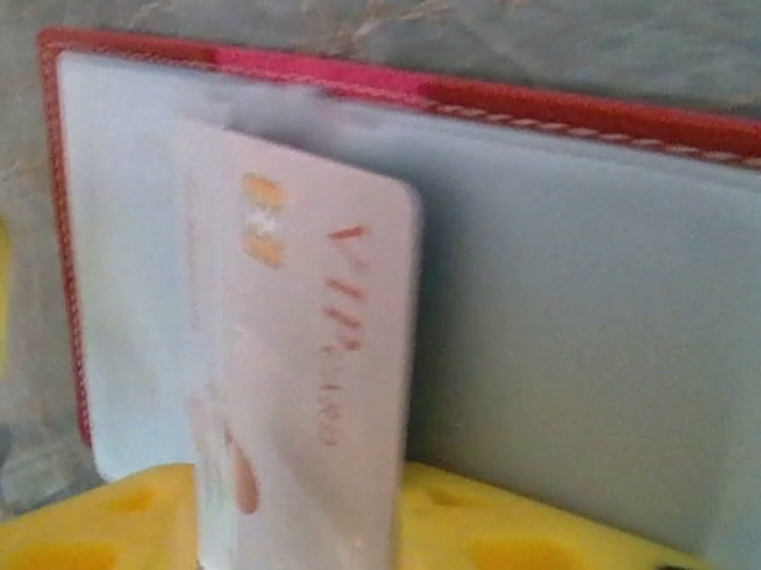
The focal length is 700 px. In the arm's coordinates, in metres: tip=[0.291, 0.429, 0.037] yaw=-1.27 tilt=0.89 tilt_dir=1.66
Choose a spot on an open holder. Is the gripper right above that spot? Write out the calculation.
Open holder: pixel (514, 95)
Where the gripper would land: (302, 489)
Gap right in the image ≈ 0.018 m
Gap up in the image ≈ 0.053 m
Image right, in the arm's axes = (cos(yaw), sin(yaw)) = (cos(-1.27), sin(-1.27)) = (0.296, -0.955)
Image up, in the arm's axes = (-sin(yaw), cos(yaw)) = (0.955, 0.296)
Move = gap right × image right + gap up × image up = 0.018 × (0.296, -0.955) + 0.053 × (0.955, 0.296) = (0.056, -0.002) m
New position = tip + move = (0.291, 0.429) + (0.056, -0.002) = (0.347, 0.427) m
Length of the move = √(0.056² + (-0.002)²) = 0.056 m
Lined up (within 0.02 m)? 0.056 ≥ 0.02, so no
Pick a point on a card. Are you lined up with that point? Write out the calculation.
Card: pixel (300, 401)
Where the gripper would land: (302, 489)
Gap right in the image ≈ -0.001 m
Gap up in the image ≈ 0.013 m
Image right, in the arm's axes = (cos(yaw), sin(yaw)) = (cos(-1.27), sin(-1.27)) = (0.296, -0.955)
Image up, in the arm's axes = (-sin(yaw), cos(yaw)) = (0.955, 0.296)
Move = gap right × image right + gap up × image up = -0.001 × (0.296, -0.955) + 0.013 × (0.955, 0.296) = (0.012, 0.005) m
New position = tip + move = (0.291, 0.429) + (0.012, 0.005) = (0.303, 0.434) m
Length of the move = √(0.012² + 0.005²) = 0.013 m
Lined up (within 0.02 m)? 0.013 < 0.02, so yes
